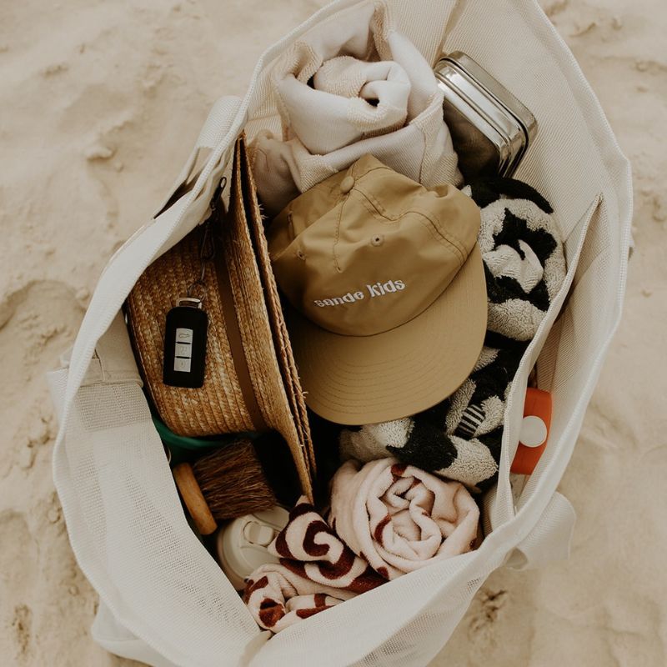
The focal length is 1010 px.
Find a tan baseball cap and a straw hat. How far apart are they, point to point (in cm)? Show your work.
Tan baseball cap: pixel (380, 293), depth ≈ 86.3 cm
Straw hat: pixel (231, 333), depth ≈ 87.3 cm
Gap in the image plane ≈ 13.3 cm
Depth gap = 87.3 − 86.3 = 1.0 cm
Distance = √(gap in the image plane² + depth gap²) = √(13.3² + 1.0²) = 13.3 cm
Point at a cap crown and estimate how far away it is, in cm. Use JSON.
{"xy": [371, 248], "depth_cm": 84.0}
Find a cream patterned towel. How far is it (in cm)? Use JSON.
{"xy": [499, 358], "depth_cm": 93.2}
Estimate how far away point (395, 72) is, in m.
0.88
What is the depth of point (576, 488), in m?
1.09
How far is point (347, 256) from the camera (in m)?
0.84
